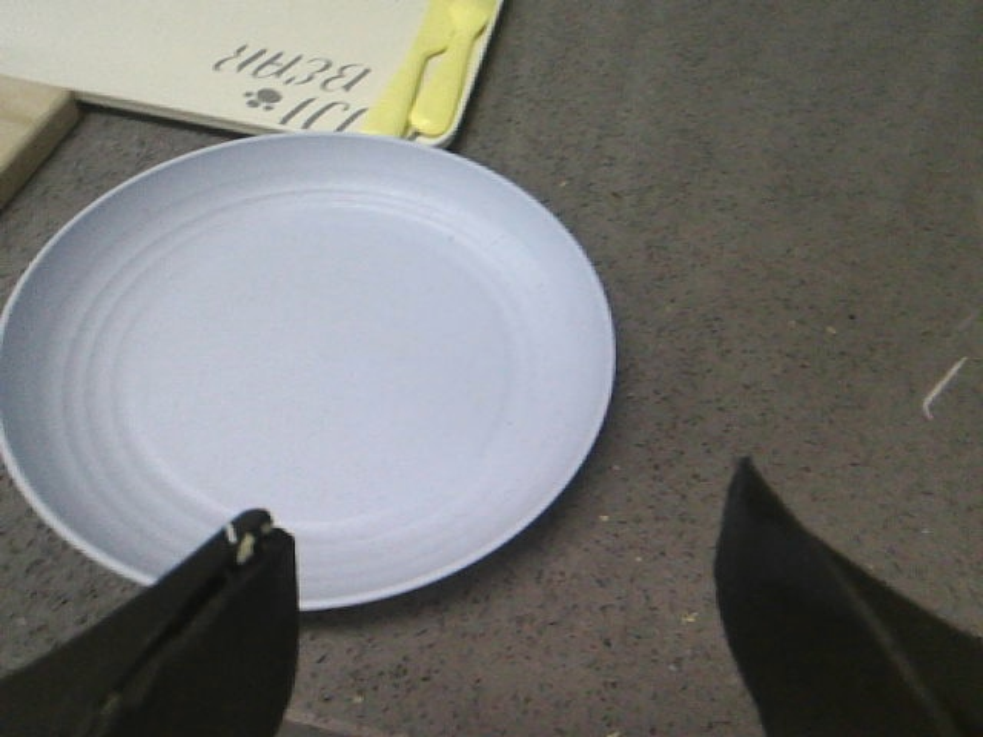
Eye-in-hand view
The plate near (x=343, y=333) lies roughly 0.22 metres from the fingertips.
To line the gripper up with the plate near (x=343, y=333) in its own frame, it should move 0.07 metres to the left and 0.04 metres down.
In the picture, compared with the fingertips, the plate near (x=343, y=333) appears higher.
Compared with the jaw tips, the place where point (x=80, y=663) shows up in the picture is lower.
